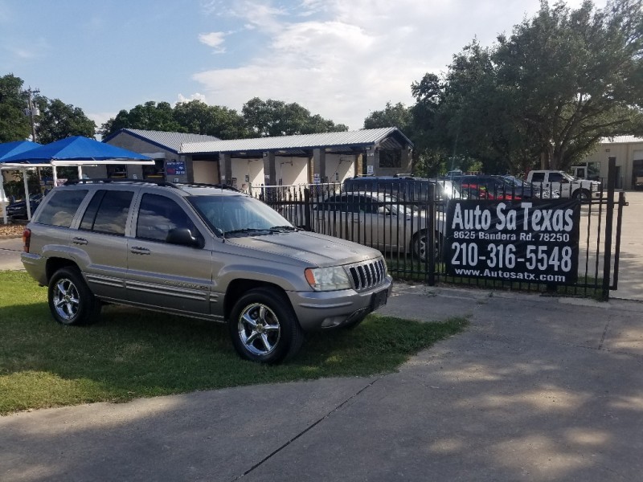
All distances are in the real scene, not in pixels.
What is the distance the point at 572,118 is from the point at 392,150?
12.8 meters

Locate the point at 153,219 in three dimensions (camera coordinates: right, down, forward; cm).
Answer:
(-195, -25, 613)

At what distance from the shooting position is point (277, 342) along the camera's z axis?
5258 mm

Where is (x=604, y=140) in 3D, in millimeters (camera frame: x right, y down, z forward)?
(25651, -9132, 47688)

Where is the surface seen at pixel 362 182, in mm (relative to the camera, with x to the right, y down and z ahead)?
(1256, -1767, 15977)

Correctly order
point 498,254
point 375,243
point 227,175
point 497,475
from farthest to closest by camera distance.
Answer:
1. point 227,175
2. point 375,243
3. point 498,254
4. point 497,475

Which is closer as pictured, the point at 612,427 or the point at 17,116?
the point at 612,427

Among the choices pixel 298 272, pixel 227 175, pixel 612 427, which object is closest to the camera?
pixel 612 427

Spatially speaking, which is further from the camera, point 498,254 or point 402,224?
point 402,224

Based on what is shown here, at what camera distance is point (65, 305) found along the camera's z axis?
6.87 meters

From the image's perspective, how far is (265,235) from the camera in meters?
6.00

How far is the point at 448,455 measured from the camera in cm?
361

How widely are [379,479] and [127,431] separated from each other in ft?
6.49

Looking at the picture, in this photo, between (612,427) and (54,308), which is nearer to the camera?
(612,427)

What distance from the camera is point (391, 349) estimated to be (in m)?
5.89

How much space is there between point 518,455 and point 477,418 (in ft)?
1.90

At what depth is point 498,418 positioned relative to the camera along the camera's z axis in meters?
4.17

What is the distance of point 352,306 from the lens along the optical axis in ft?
17.6

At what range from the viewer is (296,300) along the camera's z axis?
5.16 m

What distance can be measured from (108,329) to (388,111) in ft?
213

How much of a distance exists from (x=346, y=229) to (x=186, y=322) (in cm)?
404

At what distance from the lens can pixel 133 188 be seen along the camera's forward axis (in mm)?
6426

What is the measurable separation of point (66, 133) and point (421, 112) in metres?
35.9
